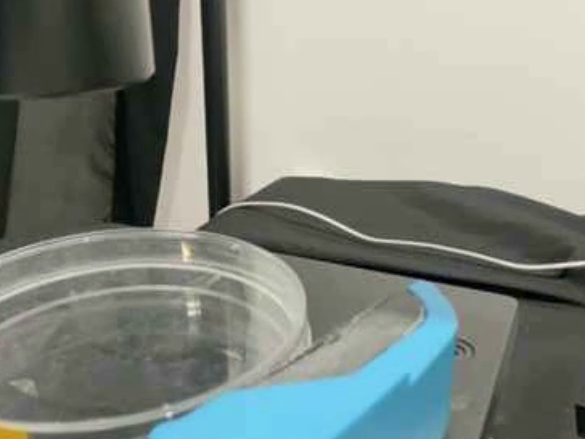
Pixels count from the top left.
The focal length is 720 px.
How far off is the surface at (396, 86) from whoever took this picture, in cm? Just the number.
85.3
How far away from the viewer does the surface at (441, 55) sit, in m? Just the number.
0.813
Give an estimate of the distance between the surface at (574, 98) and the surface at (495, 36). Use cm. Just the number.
10.8
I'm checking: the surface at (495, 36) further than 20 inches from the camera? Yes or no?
Yes.
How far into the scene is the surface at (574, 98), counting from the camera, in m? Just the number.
0.756
